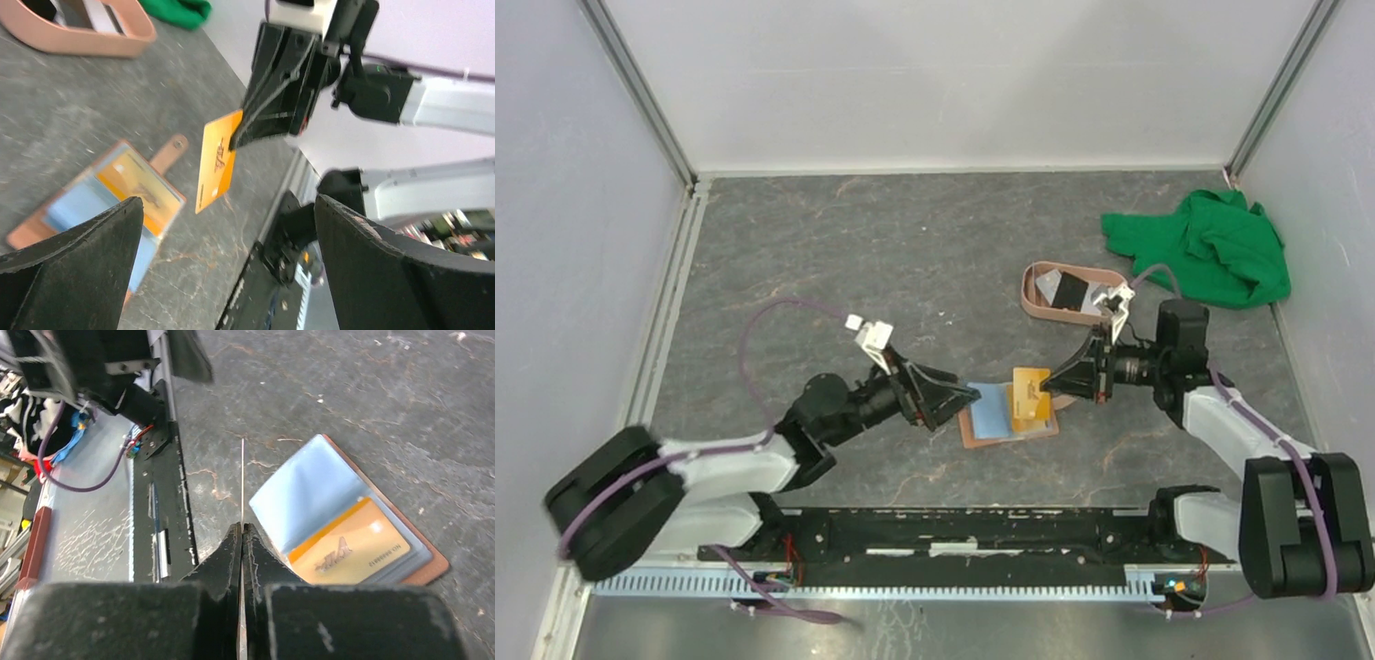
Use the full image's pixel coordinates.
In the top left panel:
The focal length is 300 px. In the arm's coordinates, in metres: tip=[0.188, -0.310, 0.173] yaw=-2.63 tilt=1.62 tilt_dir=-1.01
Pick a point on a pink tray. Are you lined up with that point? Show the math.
Pink tray: at (73, 42)
Where the gripper would land if lowered vertically: (84, 292)
Offset right in the image ~ -0.108 m
Offset up in the image ~ 0.230 m
Image right, in the arm's axes = (cos(yaw), sin(yaw)) = (cos(-2.63), sin(-2.63)) = (-0.872, -0.490)
Image up, in the arm's axes = (-sin(yaw), cos(yaw)) = (0.490, -0.872)
Move = offset right * image right + offset up * image up = -0.108 * (-0.872, -0.490) + 0.230 * (0.490, -0.872) = (0.207, -0.148) m
Goal = tip + move = (0.188, -0.310) + (0.207, -0.148) = (0.395, -0.458) m
Length of the move = sqrt(0.207**2 + (-0.148)**2) = 0.254 m
Lined up (within 0.02 m)? 0.254 >= 0.02, so no
